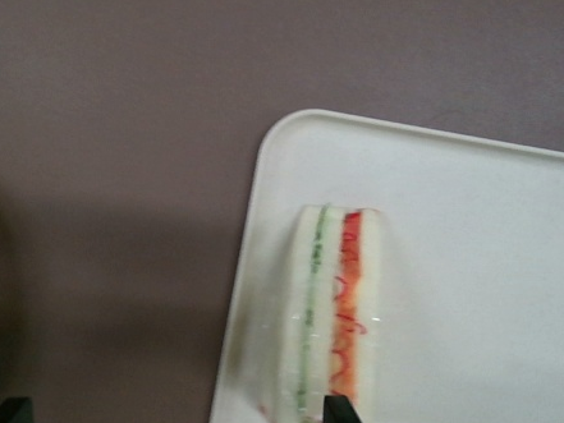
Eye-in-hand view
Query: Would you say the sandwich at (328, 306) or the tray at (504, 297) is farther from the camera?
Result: the tray
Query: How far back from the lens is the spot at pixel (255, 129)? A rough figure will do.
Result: about 32 centimetres
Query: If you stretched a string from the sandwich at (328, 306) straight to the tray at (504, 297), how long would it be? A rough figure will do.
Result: about 13 centimetres
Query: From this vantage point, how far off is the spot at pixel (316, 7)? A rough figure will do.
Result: about 32 centimetres
